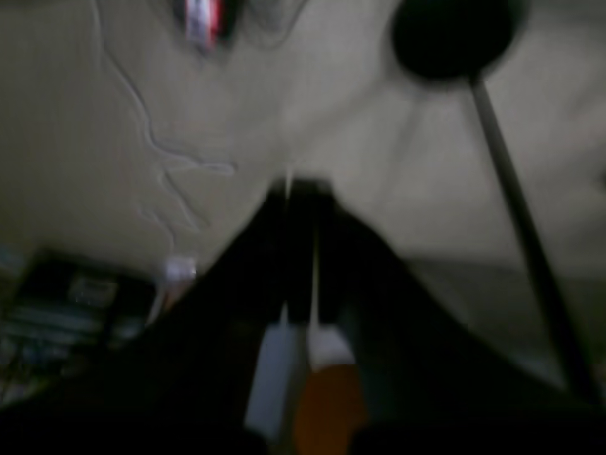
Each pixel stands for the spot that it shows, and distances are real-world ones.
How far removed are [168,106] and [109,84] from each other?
45mm

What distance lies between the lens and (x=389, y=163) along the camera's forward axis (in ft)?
0.95

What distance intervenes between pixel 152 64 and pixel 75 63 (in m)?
0.06

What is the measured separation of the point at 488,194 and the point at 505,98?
0.301 feet

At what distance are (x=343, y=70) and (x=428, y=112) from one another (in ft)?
0.23

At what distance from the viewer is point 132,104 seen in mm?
279

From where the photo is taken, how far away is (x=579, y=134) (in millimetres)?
246

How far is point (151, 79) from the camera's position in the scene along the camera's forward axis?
0.849 feet

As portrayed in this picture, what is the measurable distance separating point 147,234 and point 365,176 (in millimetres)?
266

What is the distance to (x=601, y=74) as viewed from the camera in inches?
8.41

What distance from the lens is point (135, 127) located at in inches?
11.59

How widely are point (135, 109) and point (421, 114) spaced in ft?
0.74

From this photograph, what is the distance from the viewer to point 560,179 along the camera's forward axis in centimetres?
27.7

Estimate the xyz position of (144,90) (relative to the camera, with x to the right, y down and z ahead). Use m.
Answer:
(-0.121, -0.105, 0.267)

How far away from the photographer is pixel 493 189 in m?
0.29

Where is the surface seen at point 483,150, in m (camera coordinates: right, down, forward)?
(0.141, -0.060, 0.268)

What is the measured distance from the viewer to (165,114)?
11.04 inches

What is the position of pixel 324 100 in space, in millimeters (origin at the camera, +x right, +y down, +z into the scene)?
(16, -93, 253)
